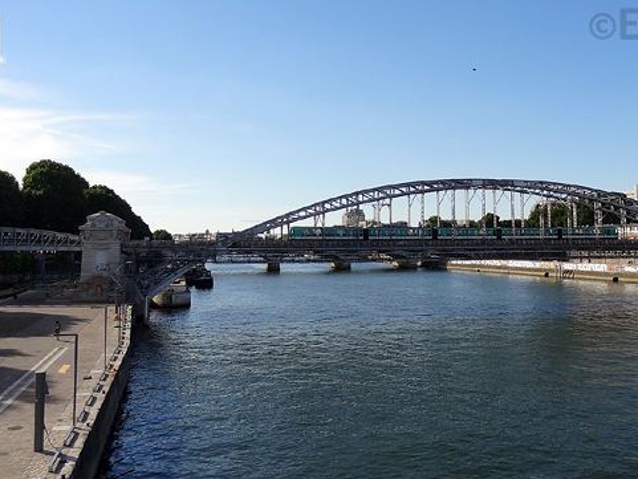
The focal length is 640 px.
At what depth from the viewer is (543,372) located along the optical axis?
31.8 meters

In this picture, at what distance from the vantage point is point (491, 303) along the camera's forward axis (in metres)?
67.9

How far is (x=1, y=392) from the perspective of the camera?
22.4 metres

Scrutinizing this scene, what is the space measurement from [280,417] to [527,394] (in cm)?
1083

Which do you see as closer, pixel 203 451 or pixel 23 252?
pixel 203 451

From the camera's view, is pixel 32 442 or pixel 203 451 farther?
pixel 203 451

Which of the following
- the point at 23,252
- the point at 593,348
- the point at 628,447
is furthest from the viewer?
the point at 23,252

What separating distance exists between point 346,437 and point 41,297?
37131mm

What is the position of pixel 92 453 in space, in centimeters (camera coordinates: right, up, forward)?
(-630, -596, 1828)

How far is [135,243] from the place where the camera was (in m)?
53.9

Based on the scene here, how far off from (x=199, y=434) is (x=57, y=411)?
497 cm

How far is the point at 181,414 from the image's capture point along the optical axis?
2563 centimetres

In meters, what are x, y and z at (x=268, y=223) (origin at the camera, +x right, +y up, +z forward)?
(-4.74, 1.51, 60.99)

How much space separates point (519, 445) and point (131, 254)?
132 ft

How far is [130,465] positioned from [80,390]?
3.92 meters

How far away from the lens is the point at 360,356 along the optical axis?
36881mm

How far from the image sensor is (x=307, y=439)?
22.2 meters

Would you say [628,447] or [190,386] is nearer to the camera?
[628,447]

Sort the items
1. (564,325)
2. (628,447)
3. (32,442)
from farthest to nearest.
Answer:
(564,325) > (628,447) > (32,442)

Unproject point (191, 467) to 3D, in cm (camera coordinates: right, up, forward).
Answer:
(-388, -700, 1986)

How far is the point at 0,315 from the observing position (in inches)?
1679

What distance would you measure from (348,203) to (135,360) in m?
32.0

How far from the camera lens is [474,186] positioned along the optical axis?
6685 centimetres
